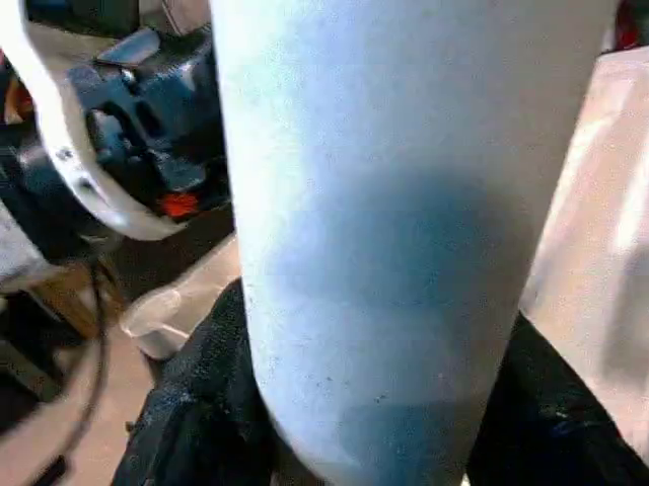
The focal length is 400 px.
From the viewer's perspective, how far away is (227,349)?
0.072 m

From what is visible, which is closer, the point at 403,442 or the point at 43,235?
the point at 403,442

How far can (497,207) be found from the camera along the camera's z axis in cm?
4.5

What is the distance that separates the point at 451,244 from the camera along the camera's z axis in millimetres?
47

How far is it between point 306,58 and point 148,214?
119 millimetres

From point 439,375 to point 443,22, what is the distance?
0.045 meters

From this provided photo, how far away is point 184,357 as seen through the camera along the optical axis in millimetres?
71

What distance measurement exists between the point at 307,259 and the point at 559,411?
47mm

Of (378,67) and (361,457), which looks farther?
(361,457)

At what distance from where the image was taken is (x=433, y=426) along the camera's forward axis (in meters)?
0.063

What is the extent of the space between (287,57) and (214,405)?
51 millimetres

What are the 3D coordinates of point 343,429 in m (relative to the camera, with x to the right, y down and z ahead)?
(0.003, 0.028, 0.061)

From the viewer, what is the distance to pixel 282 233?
0.050m

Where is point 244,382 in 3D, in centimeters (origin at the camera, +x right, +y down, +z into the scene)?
(-1.4, 2.3, 6.9)

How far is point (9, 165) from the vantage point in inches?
5.79

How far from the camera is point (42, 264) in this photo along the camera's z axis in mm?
164

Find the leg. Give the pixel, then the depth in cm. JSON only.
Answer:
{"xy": [406, 203], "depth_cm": 4.4}

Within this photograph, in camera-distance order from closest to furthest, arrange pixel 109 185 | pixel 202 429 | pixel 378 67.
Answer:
pixel 378 67, pixel 202 429, pixel 109 185
